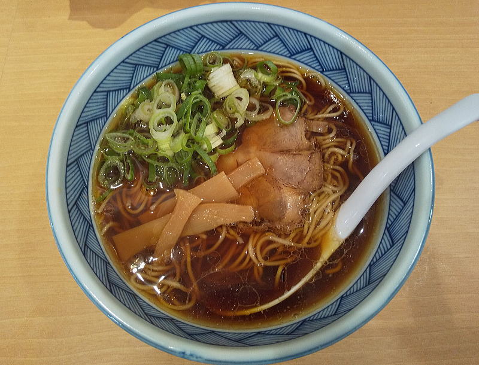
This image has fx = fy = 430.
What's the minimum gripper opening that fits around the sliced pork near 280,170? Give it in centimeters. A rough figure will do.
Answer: About 5 centimeters across.
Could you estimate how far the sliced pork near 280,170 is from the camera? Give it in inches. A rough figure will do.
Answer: The sliced pork near 280,170 sits about 9 inches away.
